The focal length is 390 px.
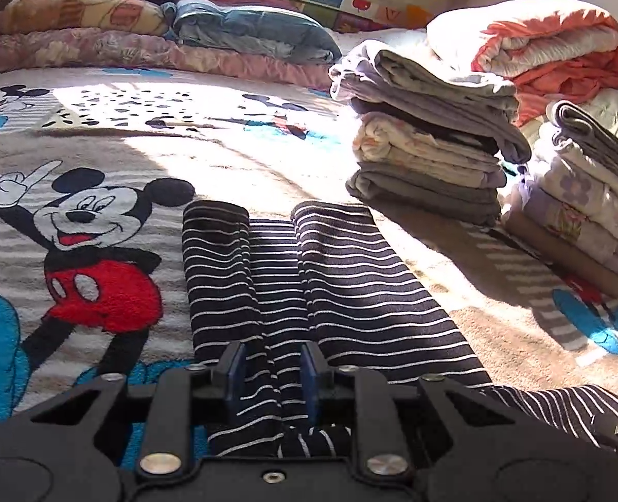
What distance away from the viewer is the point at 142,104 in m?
0.65

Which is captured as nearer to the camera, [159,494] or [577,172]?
[159,494]

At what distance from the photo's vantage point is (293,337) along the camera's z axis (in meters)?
0.24

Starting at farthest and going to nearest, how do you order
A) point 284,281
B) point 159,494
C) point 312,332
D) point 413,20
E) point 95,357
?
point 413,20
point 284,281
point 312,332
point 95,357
point 159,494

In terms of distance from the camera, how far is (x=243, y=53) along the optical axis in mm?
1069

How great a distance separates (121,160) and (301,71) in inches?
35.20

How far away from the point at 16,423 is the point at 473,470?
88mm

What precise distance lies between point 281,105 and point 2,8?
52.35 inches

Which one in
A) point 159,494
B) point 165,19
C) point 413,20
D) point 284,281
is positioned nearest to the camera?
point 159,494

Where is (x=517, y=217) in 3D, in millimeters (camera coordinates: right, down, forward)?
(320, -52, 524)

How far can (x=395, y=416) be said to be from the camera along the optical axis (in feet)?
0.25

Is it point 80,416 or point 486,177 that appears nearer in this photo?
point 80,416

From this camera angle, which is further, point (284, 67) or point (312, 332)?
point (284, 67)

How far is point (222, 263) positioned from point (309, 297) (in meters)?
0.07

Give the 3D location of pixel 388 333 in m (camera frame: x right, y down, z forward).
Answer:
(0.054, 0.055, 0.250)

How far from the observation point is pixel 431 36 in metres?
1.14

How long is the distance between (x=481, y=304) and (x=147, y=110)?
615 mm

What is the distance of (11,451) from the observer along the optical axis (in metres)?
0.05

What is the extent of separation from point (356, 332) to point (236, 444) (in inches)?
4.38

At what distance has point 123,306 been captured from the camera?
0.23m

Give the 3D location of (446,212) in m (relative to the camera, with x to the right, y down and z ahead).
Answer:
(0.191, -0.053, 0.508)

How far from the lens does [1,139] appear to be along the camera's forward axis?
0.41m

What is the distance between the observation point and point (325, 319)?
0.25m
